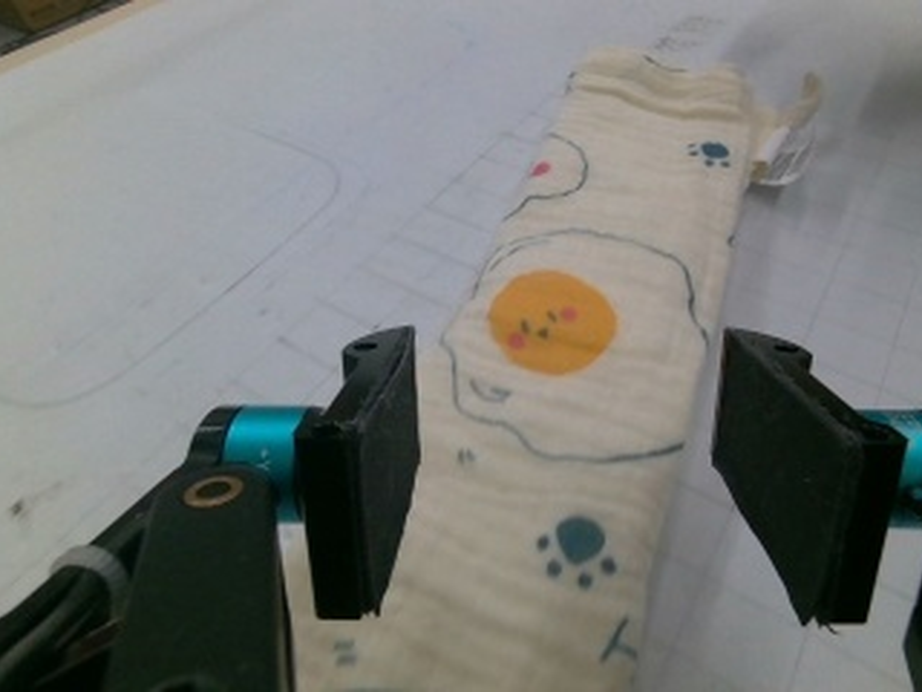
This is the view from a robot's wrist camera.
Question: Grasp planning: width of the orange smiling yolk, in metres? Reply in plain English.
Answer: Best guess: 0.034 m.

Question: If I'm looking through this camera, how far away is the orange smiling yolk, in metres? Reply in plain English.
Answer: Looks like 0.171 m.

